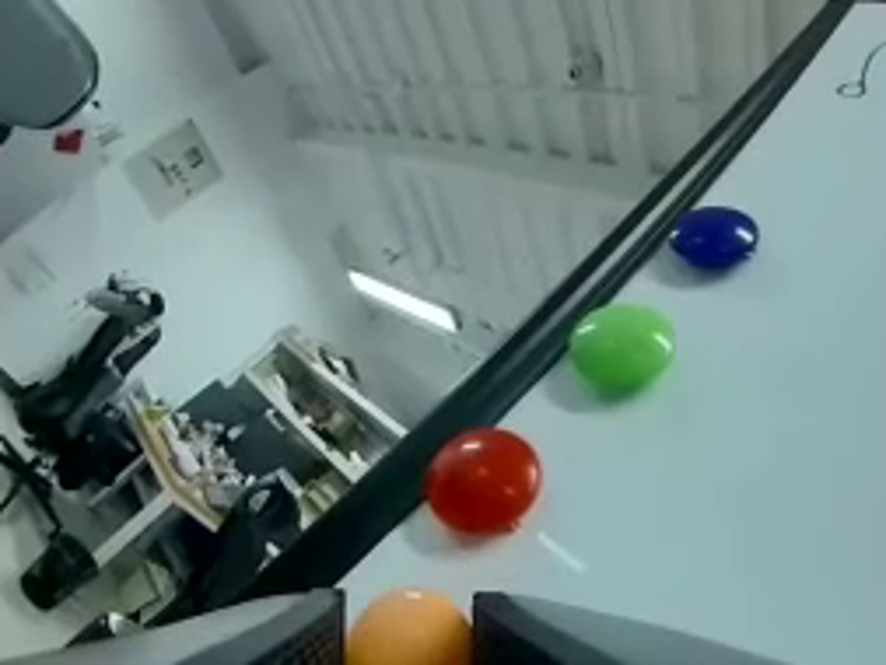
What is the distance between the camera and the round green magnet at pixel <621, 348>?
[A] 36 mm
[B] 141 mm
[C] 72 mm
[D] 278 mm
B
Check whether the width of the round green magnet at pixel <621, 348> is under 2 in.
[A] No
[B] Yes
B
